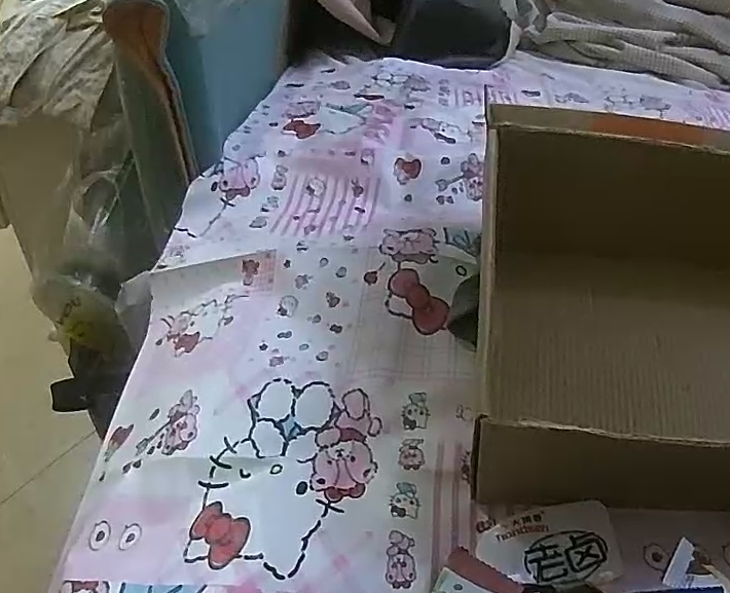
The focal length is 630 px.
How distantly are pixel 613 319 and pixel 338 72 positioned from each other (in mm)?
670

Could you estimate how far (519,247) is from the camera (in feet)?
1.320

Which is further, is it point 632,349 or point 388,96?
point 388,96

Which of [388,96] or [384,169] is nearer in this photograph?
[384,169]

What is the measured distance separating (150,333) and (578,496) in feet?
1.150

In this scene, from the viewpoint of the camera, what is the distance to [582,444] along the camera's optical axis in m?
0.237

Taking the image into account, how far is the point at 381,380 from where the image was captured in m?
0.385

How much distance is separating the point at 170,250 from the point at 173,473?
0.241 metres

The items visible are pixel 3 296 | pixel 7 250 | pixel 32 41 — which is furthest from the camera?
pixel 7 250

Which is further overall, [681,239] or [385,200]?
[385,200]

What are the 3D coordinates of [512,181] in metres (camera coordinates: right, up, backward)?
(0.084, 0.070, -0.363)

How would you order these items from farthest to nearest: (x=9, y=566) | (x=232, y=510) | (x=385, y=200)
(x=9, y=566) → (x=385, y=200) → (x=232, y=510)

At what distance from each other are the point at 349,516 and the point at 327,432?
0.063 metres

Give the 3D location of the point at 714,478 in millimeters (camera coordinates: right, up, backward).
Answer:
(157, -78, -247)

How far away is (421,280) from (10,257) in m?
1.516

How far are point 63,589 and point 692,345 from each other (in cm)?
39.6

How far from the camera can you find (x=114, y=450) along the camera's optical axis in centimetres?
39.0

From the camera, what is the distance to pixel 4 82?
702 millimetres

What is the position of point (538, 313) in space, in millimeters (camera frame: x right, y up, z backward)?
(106, -9, -380)

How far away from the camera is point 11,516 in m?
0.903

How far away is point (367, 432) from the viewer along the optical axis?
35.3cm

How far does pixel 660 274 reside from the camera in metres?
0.389

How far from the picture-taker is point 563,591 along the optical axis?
259 mm
